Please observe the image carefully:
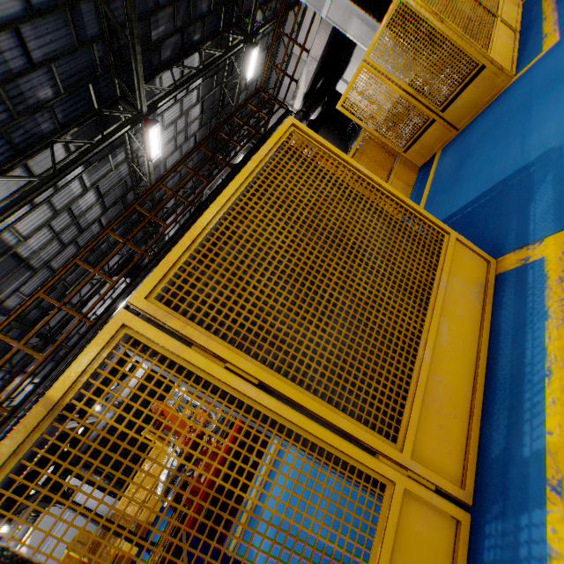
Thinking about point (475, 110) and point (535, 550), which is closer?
point (535, 550)

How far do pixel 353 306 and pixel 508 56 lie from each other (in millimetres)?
5975

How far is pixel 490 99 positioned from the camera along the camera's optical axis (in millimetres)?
4816

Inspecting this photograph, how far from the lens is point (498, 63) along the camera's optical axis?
14.6 ft

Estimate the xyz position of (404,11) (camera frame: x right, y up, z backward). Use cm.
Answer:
(195, 429, -446)

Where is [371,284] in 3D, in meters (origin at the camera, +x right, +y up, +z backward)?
(0.70, -0.02, -2.22)

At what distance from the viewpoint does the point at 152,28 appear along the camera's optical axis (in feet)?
31.3

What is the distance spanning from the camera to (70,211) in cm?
1097

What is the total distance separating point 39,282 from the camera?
11758 mm

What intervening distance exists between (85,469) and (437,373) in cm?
1503

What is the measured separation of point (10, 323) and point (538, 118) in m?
9.25

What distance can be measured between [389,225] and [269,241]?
1.27 metres

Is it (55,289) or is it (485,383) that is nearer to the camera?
(485,383)

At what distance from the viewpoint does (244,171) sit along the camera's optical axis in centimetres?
199

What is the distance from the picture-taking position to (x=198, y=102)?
1477 centimetres

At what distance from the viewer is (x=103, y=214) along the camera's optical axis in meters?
12.9

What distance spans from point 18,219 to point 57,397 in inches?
440

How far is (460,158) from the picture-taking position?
4574 mm

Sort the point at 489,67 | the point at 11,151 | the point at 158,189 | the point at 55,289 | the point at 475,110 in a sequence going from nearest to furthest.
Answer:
1. the point at 489,67
2. the point at 475,110
3. the point at 11,151
4. the point at 55,289
5. the point at 158,189

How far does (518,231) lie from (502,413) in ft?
5.46

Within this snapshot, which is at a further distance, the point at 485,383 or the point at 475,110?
the point at 475,110

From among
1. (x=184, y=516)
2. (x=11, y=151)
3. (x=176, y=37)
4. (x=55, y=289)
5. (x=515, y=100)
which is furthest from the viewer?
(x=55, y=289)

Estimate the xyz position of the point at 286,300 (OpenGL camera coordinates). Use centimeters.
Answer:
(3, -13, -193)
